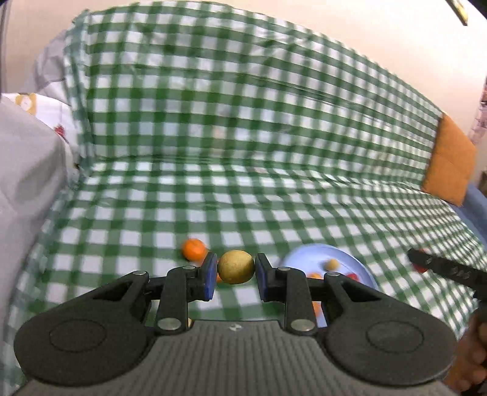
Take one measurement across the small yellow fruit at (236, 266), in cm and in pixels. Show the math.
Real size ≈ 2.2 cm
Edges: (236, 250), (236, 284)
Size in the image = 284 - 250 = 34 px
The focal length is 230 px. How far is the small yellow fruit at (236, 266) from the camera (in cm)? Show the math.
Distance from the camera = focal length × real size / size in the image = 230 × 2.2 / 34 = 14.9 cm
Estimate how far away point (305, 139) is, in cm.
62.3
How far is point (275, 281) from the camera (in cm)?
10.0
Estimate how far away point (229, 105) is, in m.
0.523
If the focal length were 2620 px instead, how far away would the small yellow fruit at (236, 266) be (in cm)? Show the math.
Distance from the camera = focal length × real size / size in the image = 2620 × 2.2 / 34 = 169.5 cm
